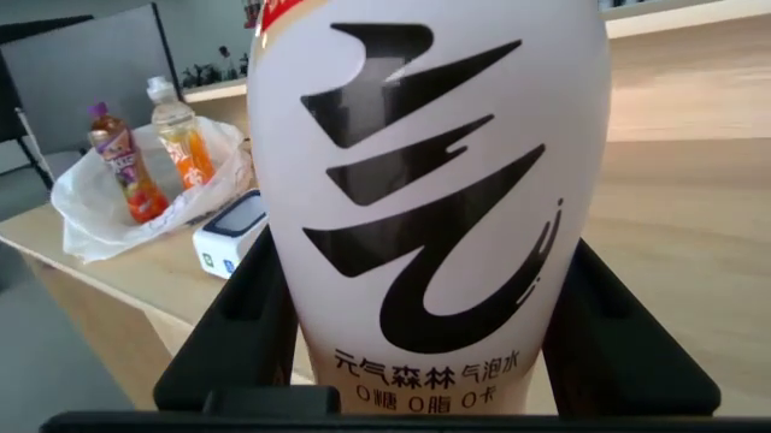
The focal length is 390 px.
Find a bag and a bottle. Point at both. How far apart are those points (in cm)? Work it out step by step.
Bag: pixel (103, 232), depth ~ 68.4 cm
Bottle: pixel (175, 122), depth ~ 67.3 cm
Offset in the image plane ~ 23.3 cm
Depth offset = 68.4 - 67.3 = 1.1 cm
Total distance = sqrt(offset in the image plane**2 + depth offset**2) = sqrt(23.3**2 + 1.1**2) = 23.3 cm
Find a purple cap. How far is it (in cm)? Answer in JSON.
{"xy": [100, 113], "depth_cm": 68.7}
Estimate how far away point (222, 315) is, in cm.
8.0
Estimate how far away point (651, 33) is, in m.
0.457
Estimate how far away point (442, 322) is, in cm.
7.4
